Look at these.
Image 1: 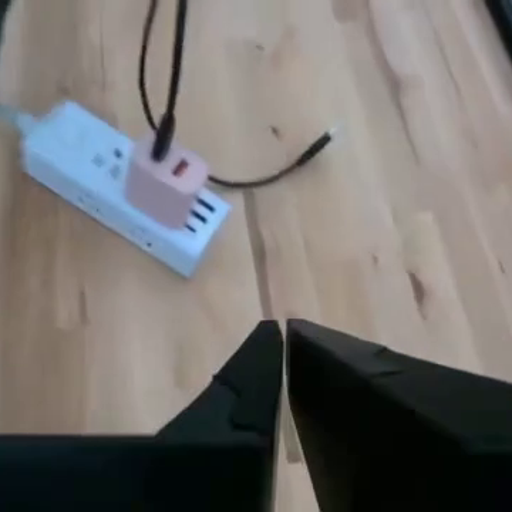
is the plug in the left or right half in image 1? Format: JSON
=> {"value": "left"}
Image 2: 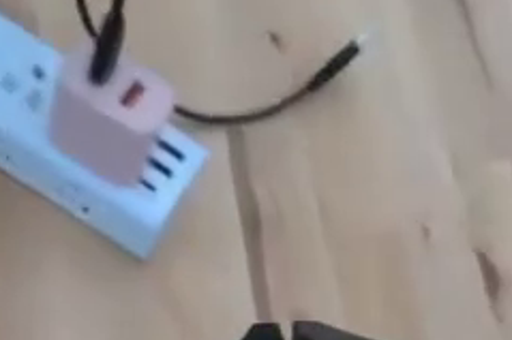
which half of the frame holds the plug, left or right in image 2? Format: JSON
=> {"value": "left"}
